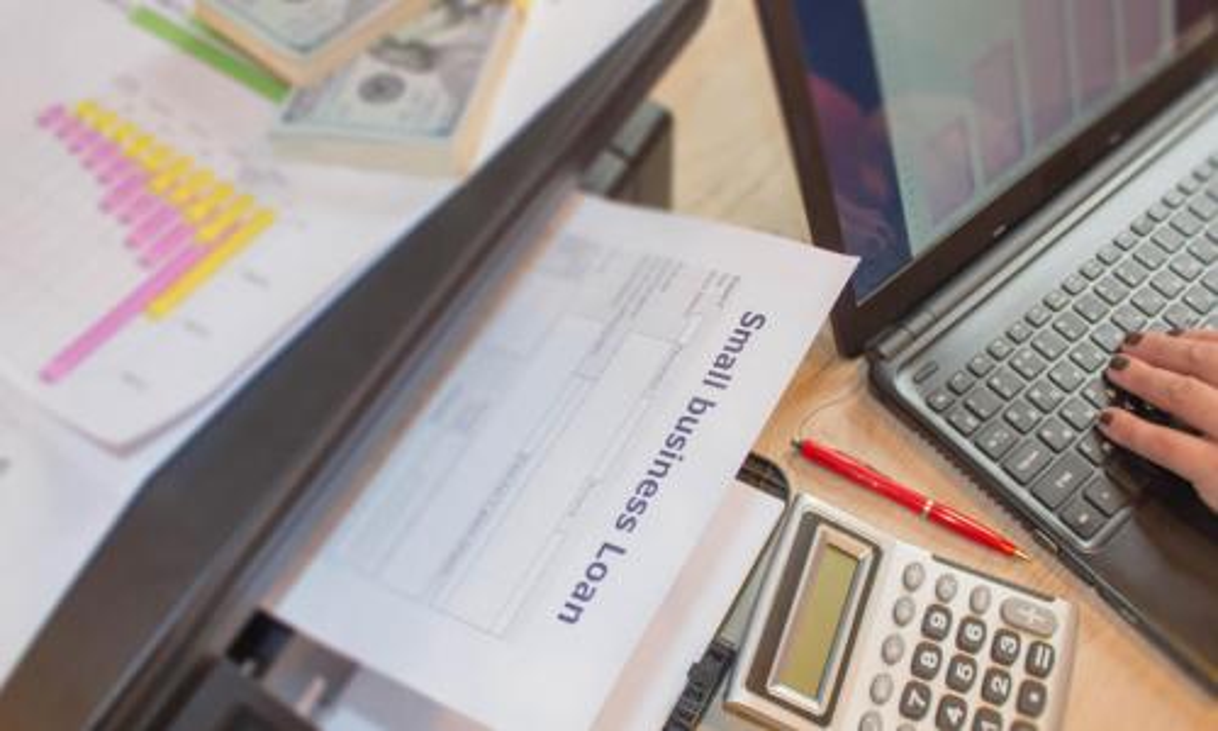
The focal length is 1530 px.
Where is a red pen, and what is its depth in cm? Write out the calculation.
Pixel: (907, 498)
Opposite edges: (792, 442), (1029, 559)
Size in the image = sqrt((1029 - 792)^2 + (559 - 442)^2) = 264 px
Real size ≈ 13.2 cm
Depth = focal length * real size / size in the image = 1530 * 13.2 / 264 = 76.5 cm
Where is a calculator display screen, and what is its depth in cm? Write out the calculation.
Pixel: (817, 622)
Opposite edges: (795, 690), (839, 549)
Size in the image = sqrt((839 - 795)^2 + (690 - 549)^2) = 148 px
Real size ≈ 7.0 cm
Depth = focal length * real size / size in the image = 1530 * 7.0 / 148 = 72.4 cm
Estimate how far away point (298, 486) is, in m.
0.679
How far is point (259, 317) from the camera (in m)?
0.687
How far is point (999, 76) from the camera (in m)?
0.793
